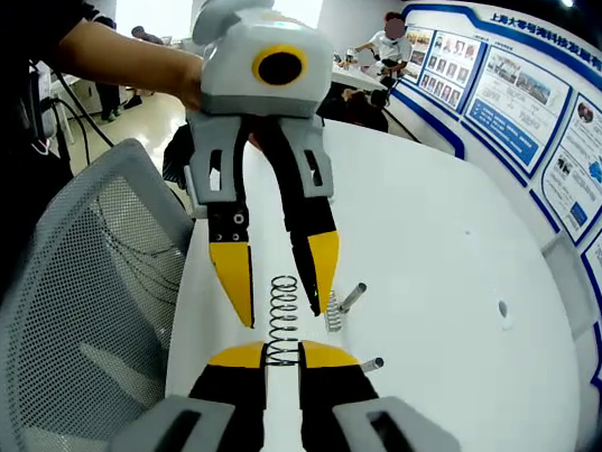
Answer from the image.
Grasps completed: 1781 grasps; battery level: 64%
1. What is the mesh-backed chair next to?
The mesh-backed chair is next to the white table.
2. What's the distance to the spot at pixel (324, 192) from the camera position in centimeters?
Depth: 14.3 cm.
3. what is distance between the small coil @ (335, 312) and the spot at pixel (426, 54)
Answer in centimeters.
About 399.5 cm, straight-line.
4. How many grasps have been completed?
1781 grasps have been completed.
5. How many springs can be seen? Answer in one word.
Two
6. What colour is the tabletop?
White
